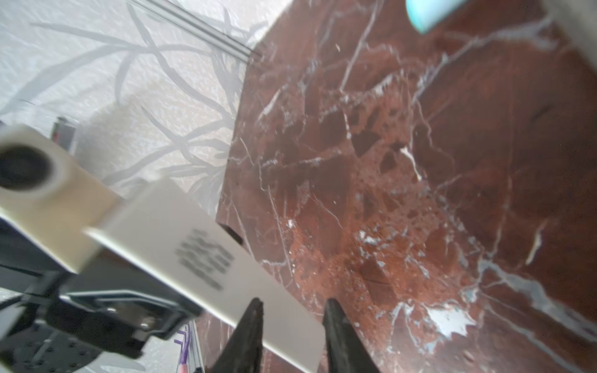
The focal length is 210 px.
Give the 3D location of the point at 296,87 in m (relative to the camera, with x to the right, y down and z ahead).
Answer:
(0.009, -0.141, 0.314)

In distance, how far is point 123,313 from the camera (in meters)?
0.123

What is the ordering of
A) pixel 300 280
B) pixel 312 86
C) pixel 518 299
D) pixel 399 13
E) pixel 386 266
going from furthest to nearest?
pixel 312 86 > pixel 300 280 > pixel 399 13 > pixel 386 266 > pixel 518 299

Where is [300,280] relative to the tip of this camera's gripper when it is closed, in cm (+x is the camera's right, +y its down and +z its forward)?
(1.2, 4.4, 13.4)

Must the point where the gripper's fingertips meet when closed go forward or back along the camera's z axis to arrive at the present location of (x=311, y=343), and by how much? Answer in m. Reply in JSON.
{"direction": "forward", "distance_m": 0.040}

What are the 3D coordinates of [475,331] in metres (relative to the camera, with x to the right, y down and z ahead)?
(0.093, 0.067, 0.105)

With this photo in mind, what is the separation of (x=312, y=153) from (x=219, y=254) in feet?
0.584

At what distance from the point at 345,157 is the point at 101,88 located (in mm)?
616

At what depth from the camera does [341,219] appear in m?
0.193

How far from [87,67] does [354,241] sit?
2.219ft

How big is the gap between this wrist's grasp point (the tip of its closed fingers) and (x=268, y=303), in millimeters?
22

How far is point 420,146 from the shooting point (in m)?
0.145

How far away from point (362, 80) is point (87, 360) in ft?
1.170

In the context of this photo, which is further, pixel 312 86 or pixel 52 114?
pixel 52 114

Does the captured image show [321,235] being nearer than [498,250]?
No

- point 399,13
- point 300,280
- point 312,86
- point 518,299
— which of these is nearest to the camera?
point 518,299

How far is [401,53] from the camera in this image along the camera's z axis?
0.170 meters

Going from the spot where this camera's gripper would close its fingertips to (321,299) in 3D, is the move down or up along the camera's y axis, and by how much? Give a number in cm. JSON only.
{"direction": "down", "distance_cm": 4.7}

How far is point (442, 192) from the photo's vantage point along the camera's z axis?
129 mm

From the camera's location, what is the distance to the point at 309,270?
218mm

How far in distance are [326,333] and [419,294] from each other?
72 mm

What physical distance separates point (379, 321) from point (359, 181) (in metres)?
0.100

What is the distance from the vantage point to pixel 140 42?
1.726 feet

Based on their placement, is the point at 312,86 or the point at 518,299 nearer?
the point at 518,299

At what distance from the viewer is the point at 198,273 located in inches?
3.45

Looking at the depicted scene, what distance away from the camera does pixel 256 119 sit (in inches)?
17.18

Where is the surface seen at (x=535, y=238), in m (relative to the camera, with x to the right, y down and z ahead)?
(0.110, 0.021, 0.094)
